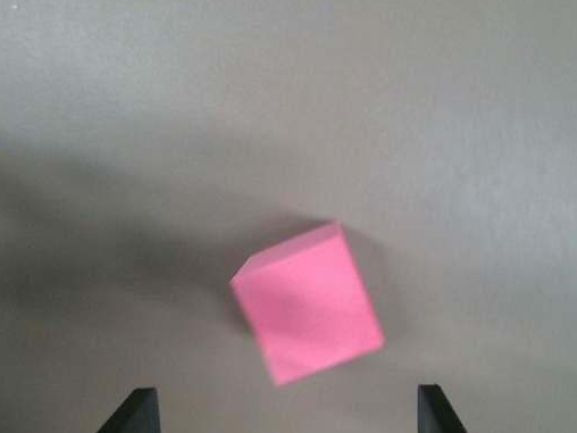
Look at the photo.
Please report the distance between the lens and the red block @ (308, 304). Round it.
Answer:
Around 8 inches
Please report the distance between the lens and point (569, 361). Round it.
Answer:
Around 10 inches
Please report the distance between the lens and point (30, 283). Round it.
Answer:
Around 12 inches
Please report the distance between the lens and point (474, 0). Round it.
Answer:
Around 10 inches
Please report the distance between the lens and point (237, 365). Round it.
Answer:
Around 11 inches
